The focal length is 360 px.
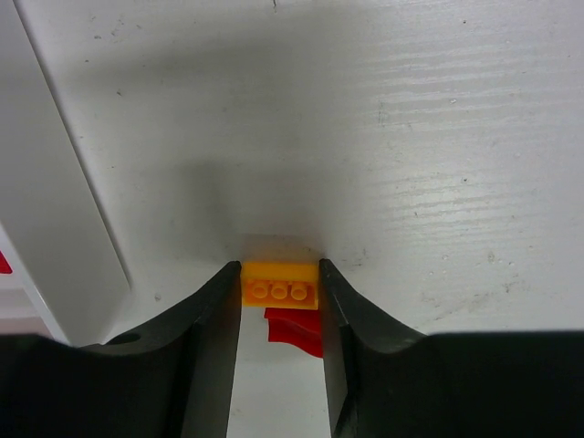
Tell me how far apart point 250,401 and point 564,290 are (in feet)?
0.528

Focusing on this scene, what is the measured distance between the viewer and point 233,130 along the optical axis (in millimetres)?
125

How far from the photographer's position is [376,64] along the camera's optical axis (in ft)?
0.366

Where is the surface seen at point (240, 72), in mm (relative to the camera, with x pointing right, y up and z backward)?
(-17, 48, -116)

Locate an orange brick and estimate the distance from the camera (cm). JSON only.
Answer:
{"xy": [279, 285], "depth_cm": 14.5}

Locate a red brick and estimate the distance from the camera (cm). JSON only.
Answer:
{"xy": [297, 330], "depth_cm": 15.6}

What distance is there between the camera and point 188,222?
0.473ft

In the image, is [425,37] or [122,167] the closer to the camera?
[425,37]

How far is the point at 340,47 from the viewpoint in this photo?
4.34 inches

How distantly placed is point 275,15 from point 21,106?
82mm

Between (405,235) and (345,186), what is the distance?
3.2 cm

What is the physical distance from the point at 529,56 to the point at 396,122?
0.140 feet

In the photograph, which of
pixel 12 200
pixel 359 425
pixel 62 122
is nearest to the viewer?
pixel 359 425

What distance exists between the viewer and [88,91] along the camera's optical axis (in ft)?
0.400

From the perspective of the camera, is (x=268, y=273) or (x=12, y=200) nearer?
(x=12, y=200)

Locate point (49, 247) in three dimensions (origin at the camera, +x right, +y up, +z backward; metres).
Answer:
(-0.079, -0.008, -0.116)

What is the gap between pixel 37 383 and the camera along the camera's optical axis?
35 millimetres

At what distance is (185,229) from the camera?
0.479 feet

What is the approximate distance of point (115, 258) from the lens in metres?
0.151
